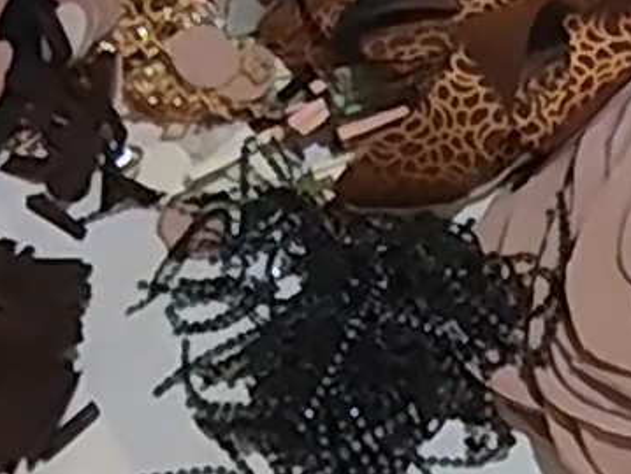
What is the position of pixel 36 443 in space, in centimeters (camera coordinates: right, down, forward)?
(-12.1, 8.9, 52.4)

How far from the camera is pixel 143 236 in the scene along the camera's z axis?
0.575 m

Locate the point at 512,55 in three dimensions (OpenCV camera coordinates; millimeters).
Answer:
(92, -85, 537)

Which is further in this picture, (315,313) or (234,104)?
(234,104)

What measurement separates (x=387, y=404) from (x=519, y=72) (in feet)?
0.539

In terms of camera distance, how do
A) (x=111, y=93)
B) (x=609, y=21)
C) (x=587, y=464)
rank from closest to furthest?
(x=587, y=464) < (x=609, y=21) < (x=111, y=93)

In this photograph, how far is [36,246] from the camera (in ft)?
1.880

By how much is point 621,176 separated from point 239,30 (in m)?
0.209

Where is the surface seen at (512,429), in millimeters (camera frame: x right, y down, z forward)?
(86, 83, 513)

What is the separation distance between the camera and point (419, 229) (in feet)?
1.846

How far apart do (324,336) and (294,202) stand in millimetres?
83

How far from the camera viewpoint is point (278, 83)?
1.967ft

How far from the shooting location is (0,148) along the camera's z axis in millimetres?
600

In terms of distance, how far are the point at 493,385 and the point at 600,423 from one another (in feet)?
0.162

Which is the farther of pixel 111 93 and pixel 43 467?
pixel 111 93

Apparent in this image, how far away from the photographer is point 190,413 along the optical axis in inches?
20.94

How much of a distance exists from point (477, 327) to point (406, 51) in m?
0.133

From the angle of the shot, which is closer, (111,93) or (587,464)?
(587,464)

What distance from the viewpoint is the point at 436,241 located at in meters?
0.558

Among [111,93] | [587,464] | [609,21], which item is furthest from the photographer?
[111,93]

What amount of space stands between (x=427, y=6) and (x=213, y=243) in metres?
0.154

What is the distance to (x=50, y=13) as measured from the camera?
61.6cm

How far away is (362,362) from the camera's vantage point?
1.662 feet
